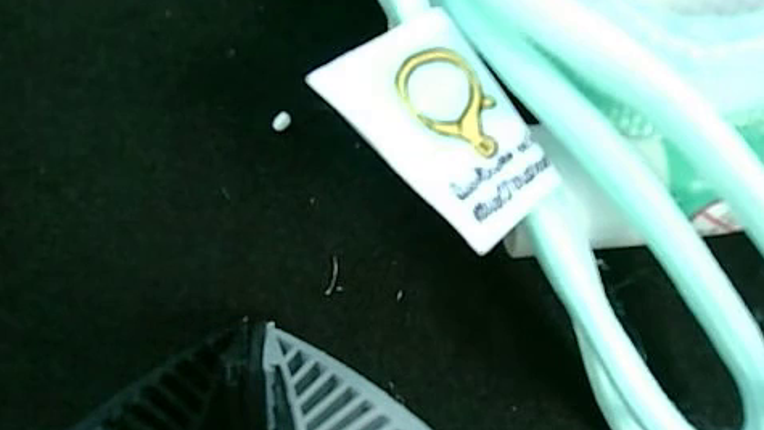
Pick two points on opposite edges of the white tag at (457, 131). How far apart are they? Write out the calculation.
True size ≈ 3.8 cm
Edges: (369, 42), (531, 205)
Size in the image = √((531 - 369)² + (205 - 42)²) = 230 px
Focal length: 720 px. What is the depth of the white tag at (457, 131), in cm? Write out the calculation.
Distance from the camera = focal length × true size / size in the image = 720 × 3.8 / 230 = 11.9 cm
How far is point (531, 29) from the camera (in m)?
0.114
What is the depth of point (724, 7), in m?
0.126
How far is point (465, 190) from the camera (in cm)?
11.8
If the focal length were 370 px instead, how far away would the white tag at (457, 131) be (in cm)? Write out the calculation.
Distance from the camera = focal length × true size / size in the image = 370 × 3.8 / 230 = 6.1 cm
